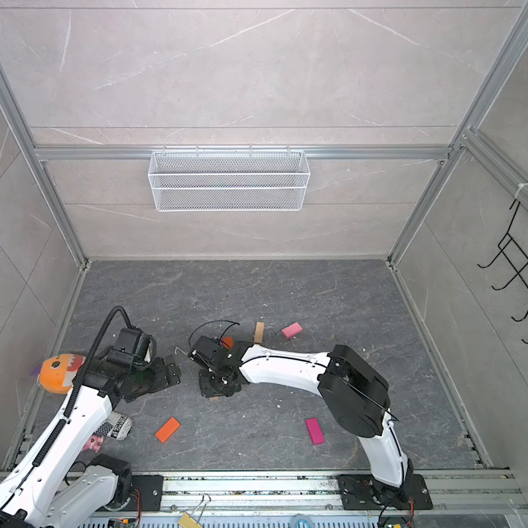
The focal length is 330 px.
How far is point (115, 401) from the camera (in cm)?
54.6
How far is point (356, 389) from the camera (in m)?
0.540
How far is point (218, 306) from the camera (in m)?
1.095
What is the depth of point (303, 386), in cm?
56.6
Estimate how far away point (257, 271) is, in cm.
119.5
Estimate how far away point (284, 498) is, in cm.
74.6
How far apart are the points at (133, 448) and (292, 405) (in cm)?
42.5
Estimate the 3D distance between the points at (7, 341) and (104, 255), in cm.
51.6
